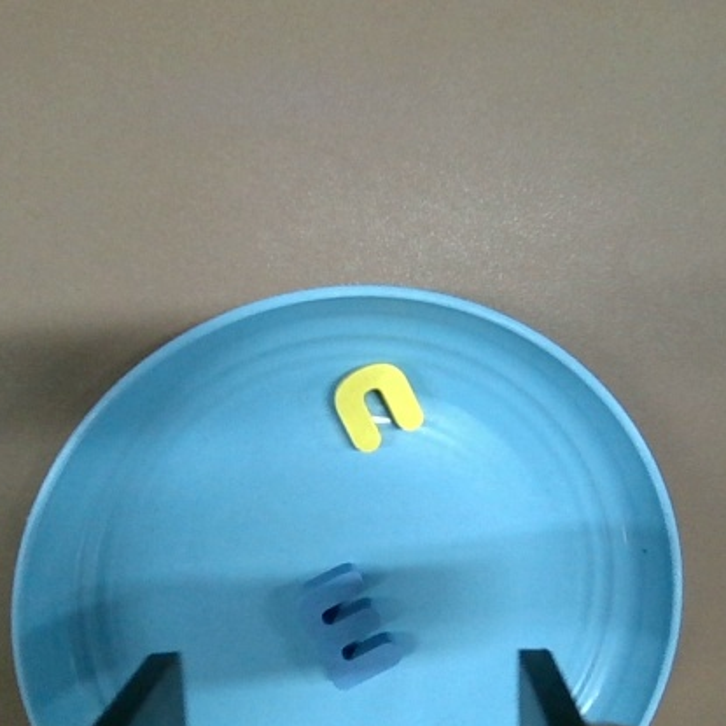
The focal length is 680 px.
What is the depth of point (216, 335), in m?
0.184
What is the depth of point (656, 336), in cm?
22.5
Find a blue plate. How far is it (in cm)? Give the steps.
Location: (506, 525)
Opposite edges: (20, 563), (679, 563)
Apparent size = 679 - 20 = 659 px
Real size ≈ 19.3 cm
Distance from the camera = focal length · real size / apparent size = 680 · 19.3 / 659 = 19.9 cm
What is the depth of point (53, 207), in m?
0.193
